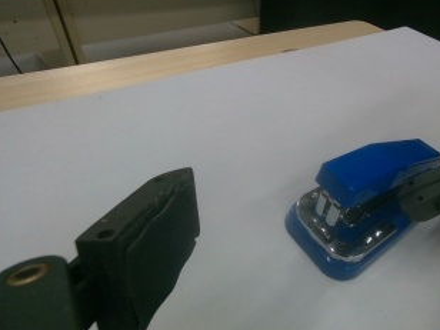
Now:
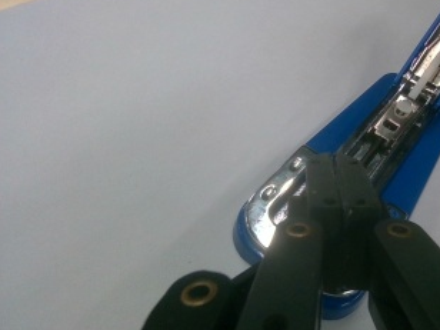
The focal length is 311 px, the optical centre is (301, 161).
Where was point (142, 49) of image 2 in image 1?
[236, 110]
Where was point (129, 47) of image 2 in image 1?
[228, 108]
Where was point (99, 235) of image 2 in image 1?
[206, 207]
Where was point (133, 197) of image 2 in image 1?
[227, 191]
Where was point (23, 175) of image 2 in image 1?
[166, 169]
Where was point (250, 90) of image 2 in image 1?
[303, 144]
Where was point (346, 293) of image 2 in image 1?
[354, 257]
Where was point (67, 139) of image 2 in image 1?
[191, 154]
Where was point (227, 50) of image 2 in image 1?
[290, 118]
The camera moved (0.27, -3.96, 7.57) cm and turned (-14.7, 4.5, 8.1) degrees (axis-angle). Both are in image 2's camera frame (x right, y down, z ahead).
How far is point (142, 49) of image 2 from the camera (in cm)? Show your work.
Same point in image 1: (236, 110)
Lens distortion: small
Without the rotation = (236, 110) rotated by (14.7, -4.5, -8.1) degrees = (191, 33)
Parallax in x = 191 - 142 = 49 px
Pixels from centre = 191 - 301 = -110 px
Depth = (focal length * move right - pixels from centre * move ahead) / parallax = (311 * 0.27 - (-110) * 7.57) / 49 = (83.97 - (-832.7)) / 49 = 916.67 / 49 = 18.7 cm
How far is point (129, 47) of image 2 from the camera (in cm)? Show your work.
Same point in image 1: (228, 108)
Lens distortion: small
Without the rotation = (228, 108) rotated by (14.7, -4.5, -8.1) degrees = (181, 32)
Parallax in x = 181 - 129 = 52 px
Pixels from centre = 181 - 301 = -120 px
Depth = (focal length * move right - pixels from centre * move ahead) / parallax = (311 * 0.27 - (-120) * 7.57) / 52 = (83.97 - (-908.4)) / 52 = 992.37 / 52 = 19.1 cm
